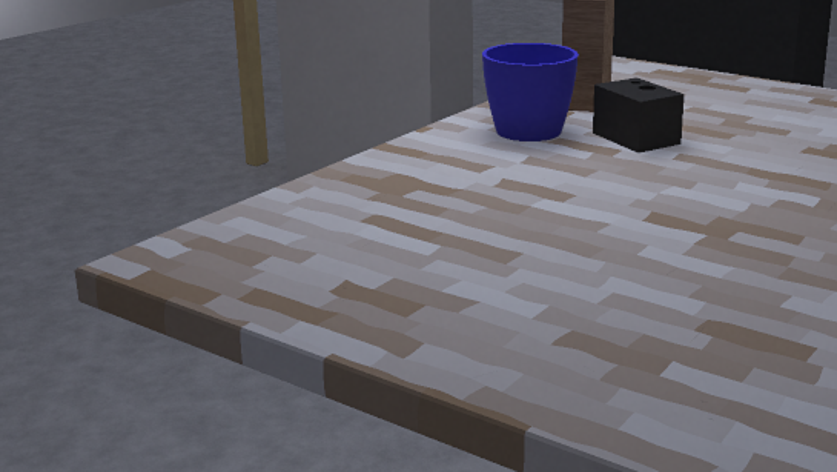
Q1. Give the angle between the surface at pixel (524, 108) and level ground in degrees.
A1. 79°

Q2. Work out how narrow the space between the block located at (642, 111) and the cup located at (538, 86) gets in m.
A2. 0.02 metres

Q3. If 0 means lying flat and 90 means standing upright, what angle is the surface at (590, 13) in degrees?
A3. 90°

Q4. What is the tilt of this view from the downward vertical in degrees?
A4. 67°

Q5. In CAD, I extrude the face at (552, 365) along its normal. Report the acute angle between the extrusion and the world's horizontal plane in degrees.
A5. 90°

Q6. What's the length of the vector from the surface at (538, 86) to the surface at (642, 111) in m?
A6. 0.11 metres

